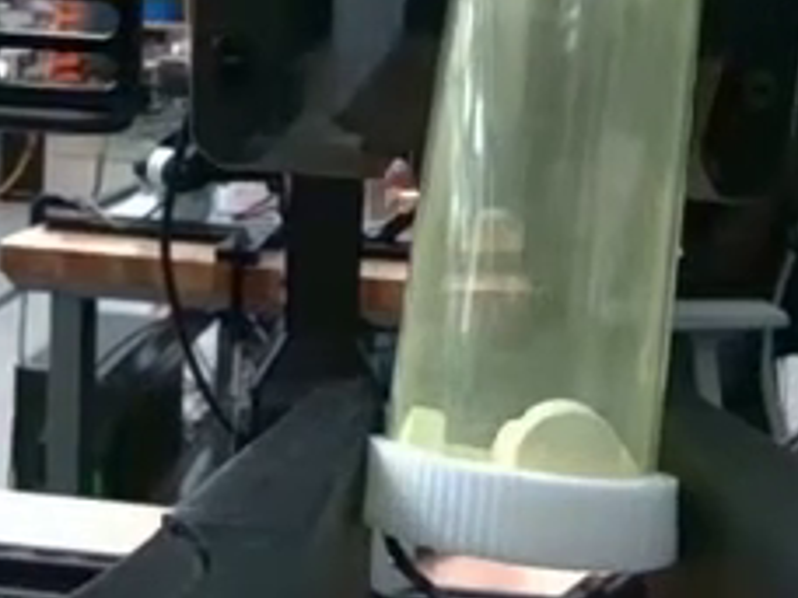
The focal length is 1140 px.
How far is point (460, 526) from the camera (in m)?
0.088
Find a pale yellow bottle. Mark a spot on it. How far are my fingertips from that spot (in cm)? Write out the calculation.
Where the fingertips would meet: pixel (525, 441), depth ≈ 11.0 cm
Pale yellow bottle: pixel (509, 477), depth ≈ 8.8 cm
Forward = object depth − fingertip depth = 8.8 − 11.0 = -2.2 cm
Right of the fingertips ≈ -0.3 cm
Down from the fingertips ≈ -0.1 cm
Straight-line distance = √(forward² + right² + down²) = √((-2.2)² + (-0.3)² + (-0.1)²) = 2.2 cm
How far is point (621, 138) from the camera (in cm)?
9.7
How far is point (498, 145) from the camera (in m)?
0.098
